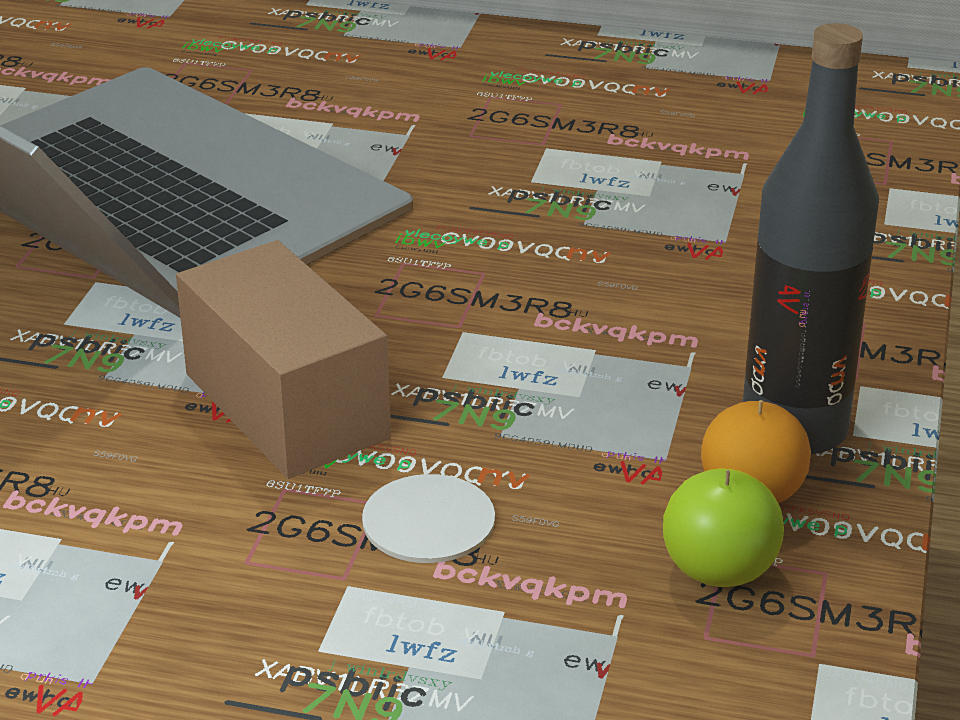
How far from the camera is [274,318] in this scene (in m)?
1.341

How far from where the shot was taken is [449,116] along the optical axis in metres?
1.773

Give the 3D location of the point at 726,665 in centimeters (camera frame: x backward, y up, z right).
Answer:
(-118.7, -18.5, 14.9)

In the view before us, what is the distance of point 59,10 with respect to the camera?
6.435 ft

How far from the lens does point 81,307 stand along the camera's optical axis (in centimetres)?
151.4

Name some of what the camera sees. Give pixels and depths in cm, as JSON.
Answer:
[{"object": "bottle", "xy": [815, 254], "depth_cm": 126.7}, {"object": "laptop", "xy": [177, 183], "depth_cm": 164.9}]

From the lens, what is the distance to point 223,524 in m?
1.298

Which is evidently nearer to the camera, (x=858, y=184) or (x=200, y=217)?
(x=858, y=184)

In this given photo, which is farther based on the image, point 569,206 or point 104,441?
point 569,206

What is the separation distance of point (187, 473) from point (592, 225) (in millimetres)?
442

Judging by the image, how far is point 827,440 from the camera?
1357 millimetres

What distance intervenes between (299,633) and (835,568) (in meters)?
0.346

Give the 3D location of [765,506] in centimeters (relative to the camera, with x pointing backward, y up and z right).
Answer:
(-121.5, -9.1, 17.7)

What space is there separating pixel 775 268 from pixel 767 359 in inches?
2.85

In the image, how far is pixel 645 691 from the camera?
116.9cm

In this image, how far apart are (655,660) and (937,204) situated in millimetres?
615

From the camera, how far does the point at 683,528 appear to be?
121.4 cm

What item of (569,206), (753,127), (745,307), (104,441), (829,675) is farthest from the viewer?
(753,127)
